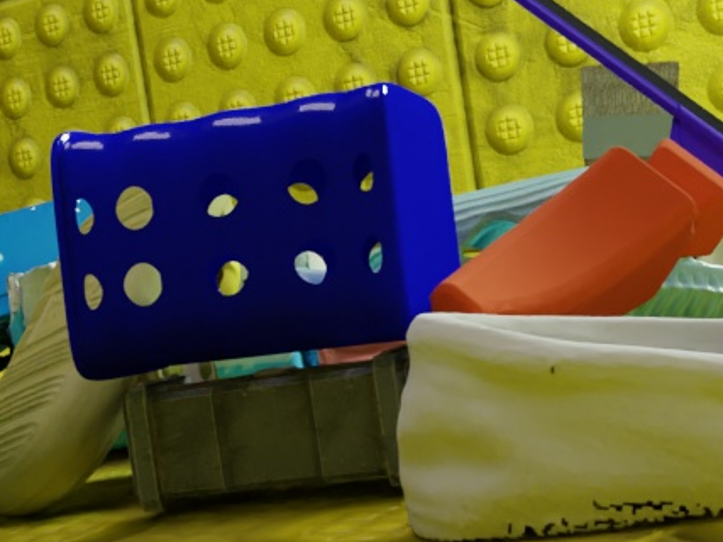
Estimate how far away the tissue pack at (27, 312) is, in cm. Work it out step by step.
Endpoints: (30, 268), (311, 366)
True size ≈ 13.9 cm
Apparent size = √((311 - 30)² + (366 - 268)²) = 298 px
Focal length ≈ 1550 px
Distance = focal length × true size / apparent size = 1550 × 13.9 / 298 = 72.3 cm
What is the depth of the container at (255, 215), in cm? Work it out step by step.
Endpoints: (58, 257), (454, 202)
True size ≈ 13.4 cm
Apparent size = √((454 - 58)² + (257 - 202)²) = 400 px
Distance = focal length × true size / apparent size = 1550 × 13.4 / 400 = 51.9 cm
